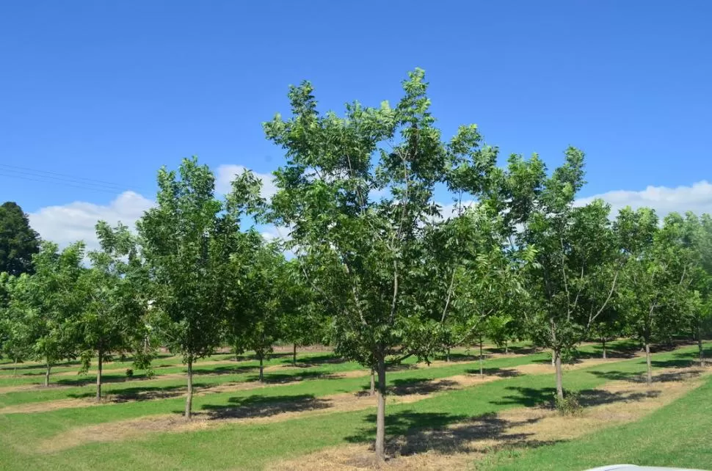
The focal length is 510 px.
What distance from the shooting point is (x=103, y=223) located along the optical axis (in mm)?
25688

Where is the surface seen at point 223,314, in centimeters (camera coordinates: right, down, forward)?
(-528, 314, 2017)

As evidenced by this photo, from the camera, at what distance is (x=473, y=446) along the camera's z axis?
14438mm

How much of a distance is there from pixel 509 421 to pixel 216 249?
12.7 m

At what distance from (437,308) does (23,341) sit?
97.8 ft

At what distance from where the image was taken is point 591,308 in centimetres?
2022

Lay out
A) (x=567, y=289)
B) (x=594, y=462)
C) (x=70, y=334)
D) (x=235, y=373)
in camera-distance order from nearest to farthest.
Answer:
(x=594, y=462) < (x=567, y=289) < (x=70, y=334) < (x=235, y=373)

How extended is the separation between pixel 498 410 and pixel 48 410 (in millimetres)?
20063

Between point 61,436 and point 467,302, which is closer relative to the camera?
point 467,302

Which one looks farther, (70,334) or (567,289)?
(70,334)

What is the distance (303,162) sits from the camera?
13.1 metres

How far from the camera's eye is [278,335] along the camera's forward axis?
3538cm

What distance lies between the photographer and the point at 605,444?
43.3 feet

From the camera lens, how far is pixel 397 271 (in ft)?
39.9

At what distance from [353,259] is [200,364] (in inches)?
1507

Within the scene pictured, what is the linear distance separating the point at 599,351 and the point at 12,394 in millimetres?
49442

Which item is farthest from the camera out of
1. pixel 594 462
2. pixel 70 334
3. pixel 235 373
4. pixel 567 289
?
pixel 235 373

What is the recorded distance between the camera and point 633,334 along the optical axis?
32500 mm

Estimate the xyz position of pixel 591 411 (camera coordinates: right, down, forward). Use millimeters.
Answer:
(9194, 6899, 19781)

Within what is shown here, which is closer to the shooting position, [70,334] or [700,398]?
[700,398]

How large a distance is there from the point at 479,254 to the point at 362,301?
303cm

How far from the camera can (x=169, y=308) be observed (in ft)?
62.6

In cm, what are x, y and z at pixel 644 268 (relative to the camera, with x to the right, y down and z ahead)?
(1663, 188, 2914)
